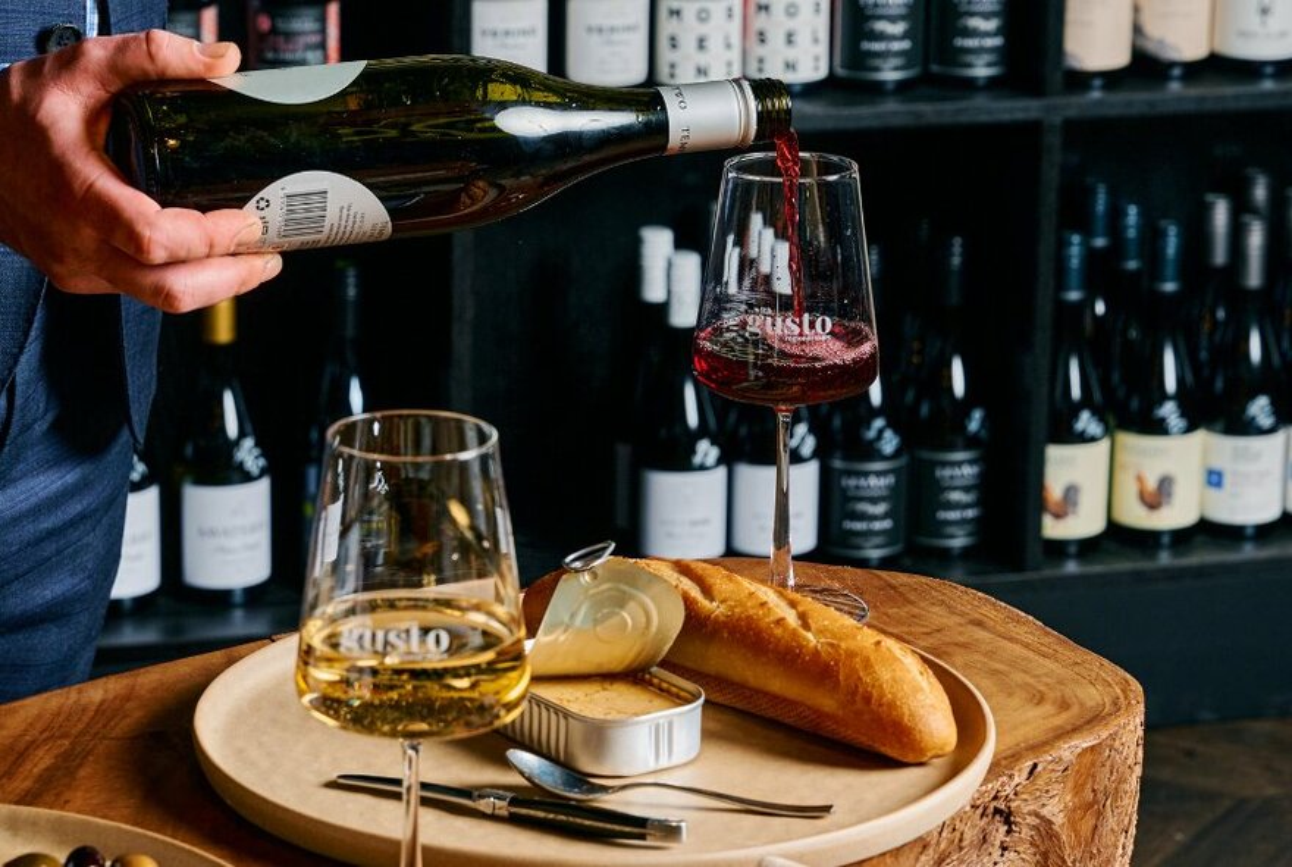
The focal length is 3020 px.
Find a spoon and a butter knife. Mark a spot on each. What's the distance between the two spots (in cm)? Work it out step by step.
Spoon: pixel (592, 788), depth ≈ 133.7 cm
Butter knife: pixel (533, 808), depth ≈ 131.8 cm
Offset in the image plane ≈ 2.6 cm
Depth offset = 133.7 - 131.8 = 1.9 cm
Distance = √(offset in the image plane² + depth offset²) = √(2.6² + 1.9²) = 3.2 cm
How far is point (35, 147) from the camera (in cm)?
141.5
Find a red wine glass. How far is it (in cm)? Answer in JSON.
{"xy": [789, 299], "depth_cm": 154.7}
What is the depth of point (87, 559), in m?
1.84
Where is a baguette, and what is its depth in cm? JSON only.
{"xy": [795, 662], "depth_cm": 140.6}
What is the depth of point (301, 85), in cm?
145.5
